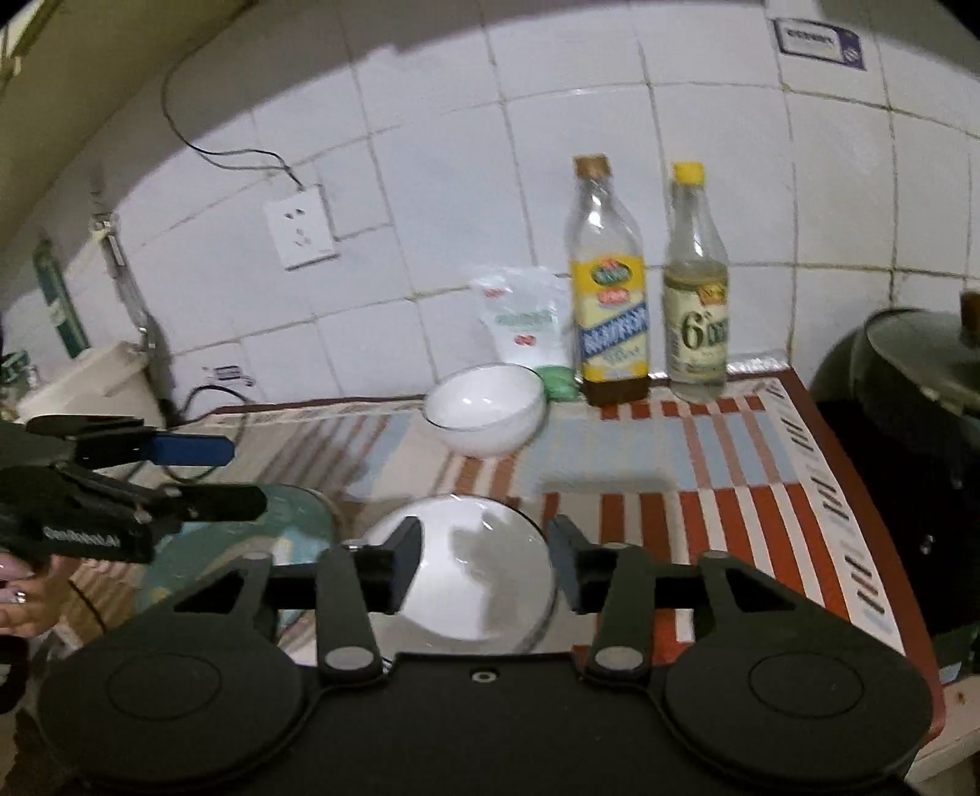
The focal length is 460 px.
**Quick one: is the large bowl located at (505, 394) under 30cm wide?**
yes

